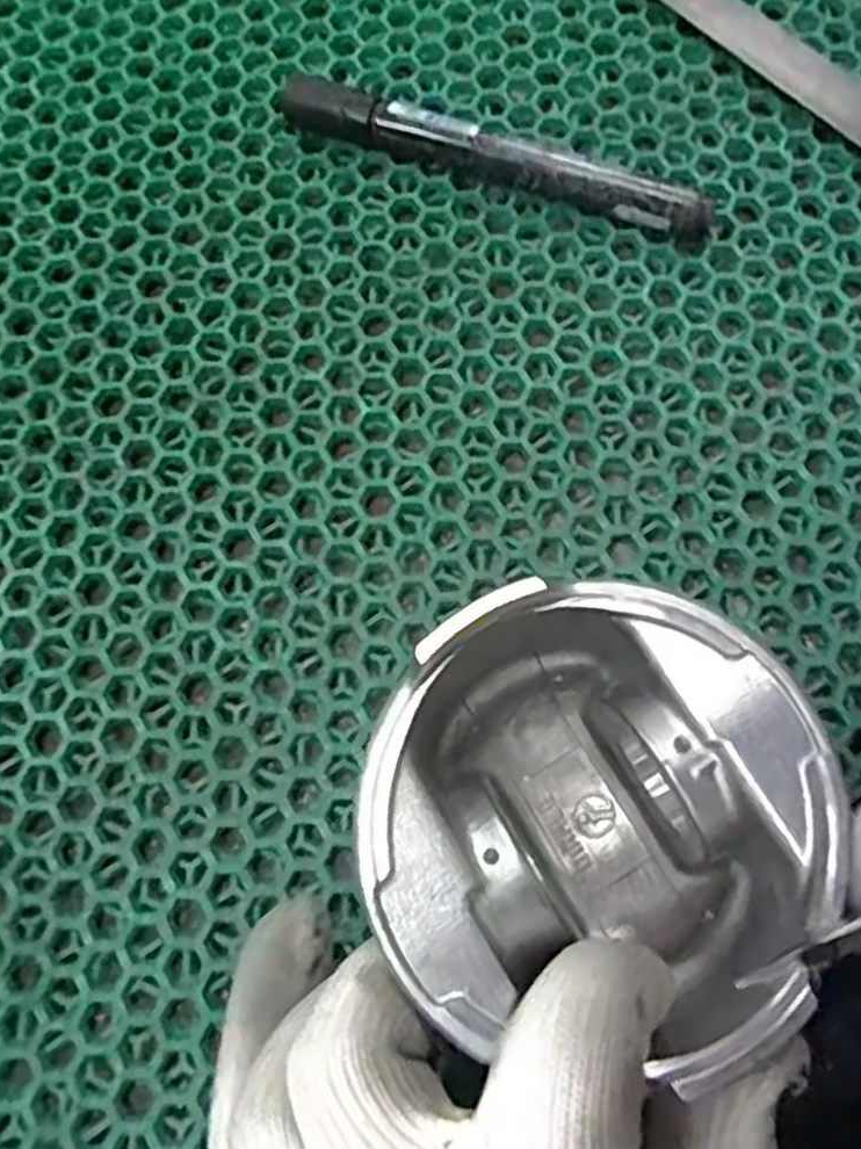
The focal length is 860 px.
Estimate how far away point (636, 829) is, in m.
0.164
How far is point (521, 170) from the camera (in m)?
0.275
